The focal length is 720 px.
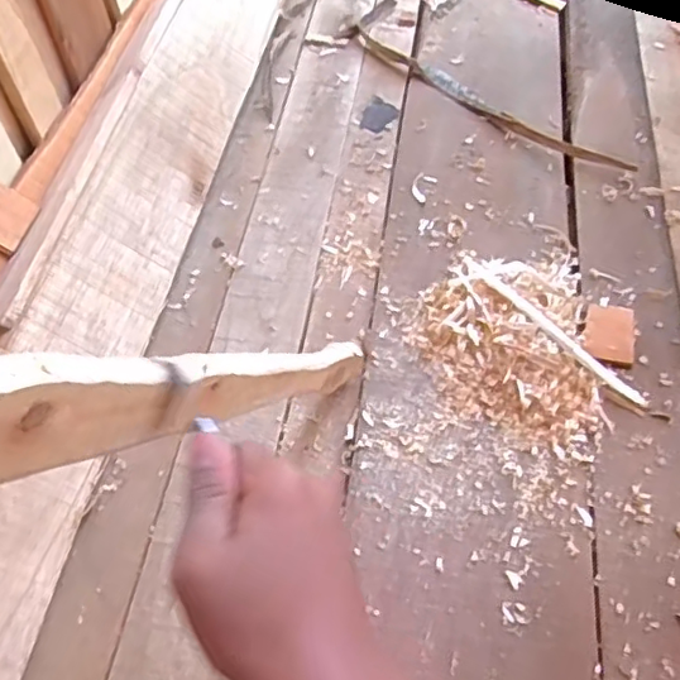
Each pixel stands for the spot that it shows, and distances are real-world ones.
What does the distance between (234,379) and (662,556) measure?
378 mm

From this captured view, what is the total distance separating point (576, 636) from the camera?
0.531 meters

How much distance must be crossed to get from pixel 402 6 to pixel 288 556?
931 millimetres

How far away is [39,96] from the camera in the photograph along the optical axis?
72.8 cm

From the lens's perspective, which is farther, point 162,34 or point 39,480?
point 162,34

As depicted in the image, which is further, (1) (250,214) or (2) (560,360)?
(1) (250,214)

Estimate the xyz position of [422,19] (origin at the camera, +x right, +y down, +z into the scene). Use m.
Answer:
(0.117, -0.451, 1.013)

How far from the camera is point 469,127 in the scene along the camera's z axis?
2.847 ft

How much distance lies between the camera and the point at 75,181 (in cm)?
68.5

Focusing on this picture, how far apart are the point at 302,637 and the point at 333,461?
334 millimetres

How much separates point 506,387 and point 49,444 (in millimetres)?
448

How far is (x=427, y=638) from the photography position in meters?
0.530

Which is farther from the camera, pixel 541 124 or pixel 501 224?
pixel 541 124

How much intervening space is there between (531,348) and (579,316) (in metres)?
0.074

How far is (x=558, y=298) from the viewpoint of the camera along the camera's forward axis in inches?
27.35

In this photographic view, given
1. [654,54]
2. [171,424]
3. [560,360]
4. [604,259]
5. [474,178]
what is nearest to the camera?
[171,424]

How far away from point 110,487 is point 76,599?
0.307 feet

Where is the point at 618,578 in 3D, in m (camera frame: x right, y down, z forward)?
(0.214, 0.183, 0.552)

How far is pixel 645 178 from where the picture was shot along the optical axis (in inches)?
31.49

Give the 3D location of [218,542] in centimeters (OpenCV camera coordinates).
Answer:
(-5.0, 8.3, 29.6)

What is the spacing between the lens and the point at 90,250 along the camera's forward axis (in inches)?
26.69

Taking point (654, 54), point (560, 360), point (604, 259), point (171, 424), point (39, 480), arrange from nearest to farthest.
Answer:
1. point (171, 424)
2. point (39, 480)
3. point (560, 360)
4. point (604, 259)
5. point (654, 54)

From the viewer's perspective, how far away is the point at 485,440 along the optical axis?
621 millimetres
